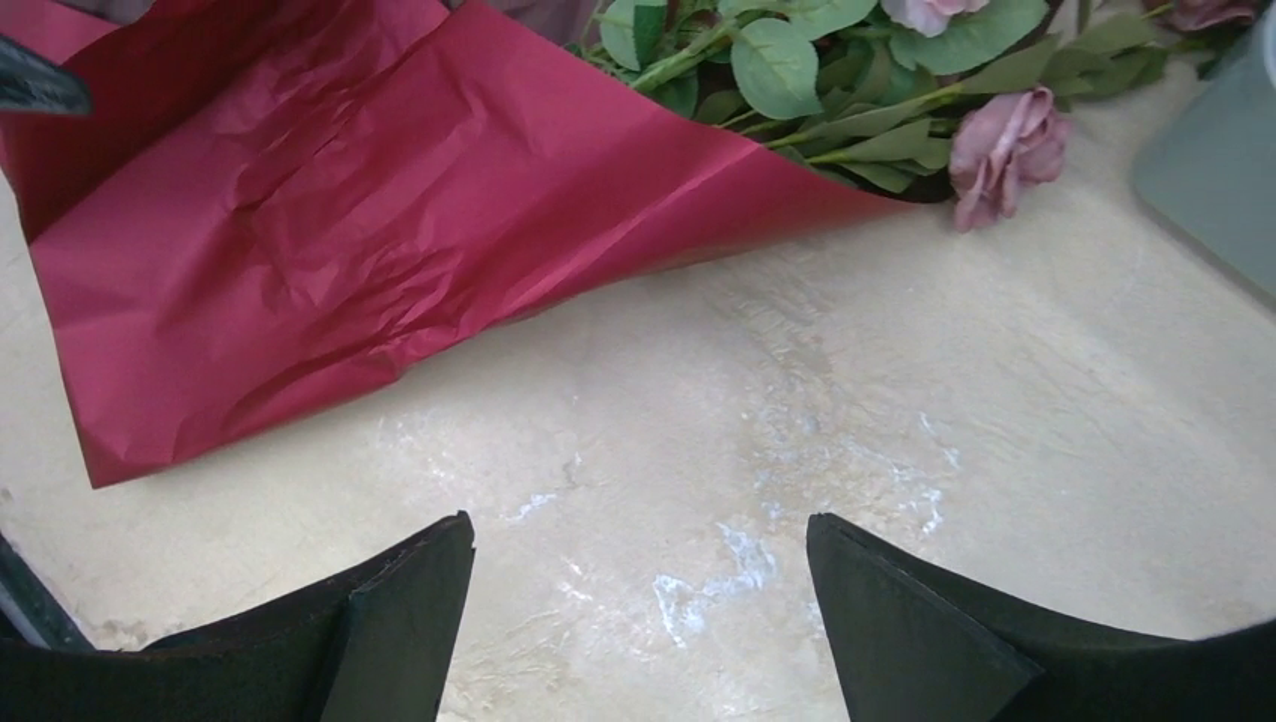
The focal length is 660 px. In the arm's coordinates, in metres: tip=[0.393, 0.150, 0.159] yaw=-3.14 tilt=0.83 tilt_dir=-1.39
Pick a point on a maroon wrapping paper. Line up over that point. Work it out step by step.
Maroon wrapping paper: pixel (357, 176)
Spot straight below the gripper: (703, 475)
Error right in the image ~ -0.146 m
Error up in the image ~ 0.130 m
Image right, in the arm's axes = (cos(yaw), sin(yaw)) = (cos(-3.14), sin(-3.14)) = (-1.000, -0.002)
Image up, in the arm's axes = (-sin(yaw), cos(yaw)) = (0.002, -1.000)
Move = error right * image right + error up * image up = -0.146 * (-1.000, -0.002) + 0.130 * (0.002, -1.000) = (0.146, -0.130) m
New position = tip + move = (0.393, 0.150) + (0.146, -0.130) = (0.539, 0.020) m
Length of the move = sqrt(0.146**2 + (-0.130)**2) = 0.195 m
Already lined up (within 0.02 m)? 0.195 >= 0.02, so no
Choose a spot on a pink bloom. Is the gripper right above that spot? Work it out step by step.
Pink bloom: pixel (1011, 136)
Spot straight below the gripper: (703, 475)
Error right in the image ~ 0.115 m
Error up in the image ~ 0.124 m
Image right, in the arm's axes = (cos(yaw), sin(yaw)) = (cos(-3.14), sin(-3.14)) = (-1.000, -0.002)
Image up, in the arm's axes = (-sin(yaw), cos(yaw)) = (0.002, -1.000)
Move = error right * image right + error up * image up = 0.115 * (-1.000, -0.002) + 0.124 * (0.002, -1.000) = (-0.115, -0.124) m
New position = tip + move = (0.393, 0.150) + (-0.115, -0.124) = (0.278, 0.026) m
Length of the move = sqrt((-0.115)**2 + (-0.124)**2) = 0.169 m
Lined up (within 0.02 m)? 0.169 >= 0.02, so no
